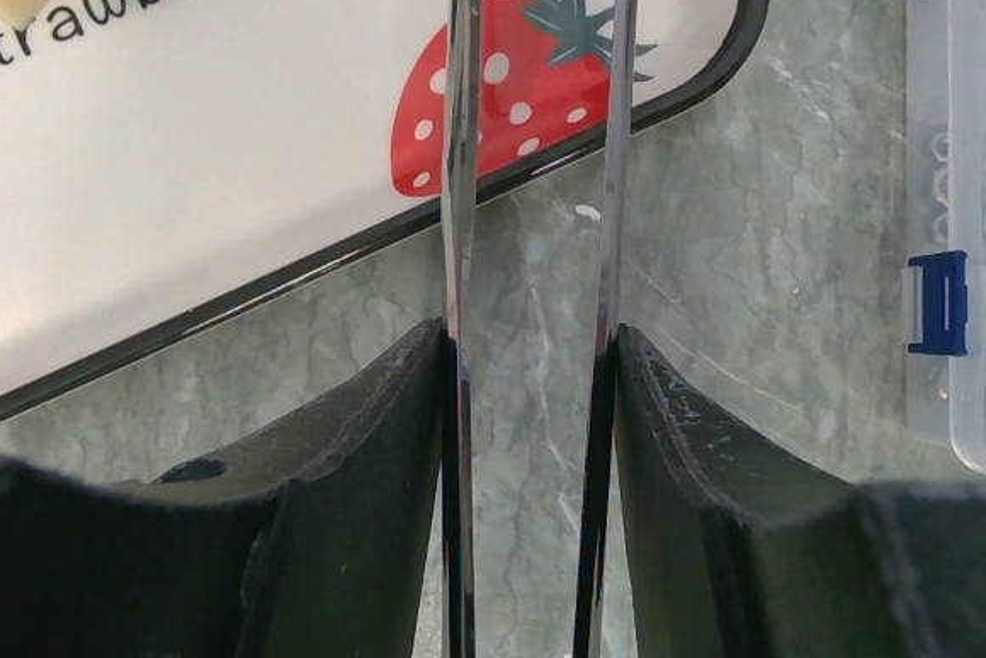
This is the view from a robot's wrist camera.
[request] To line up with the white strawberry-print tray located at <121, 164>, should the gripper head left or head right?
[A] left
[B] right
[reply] [A]
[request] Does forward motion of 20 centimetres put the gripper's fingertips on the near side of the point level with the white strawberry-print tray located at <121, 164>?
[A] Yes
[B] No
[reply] [B]
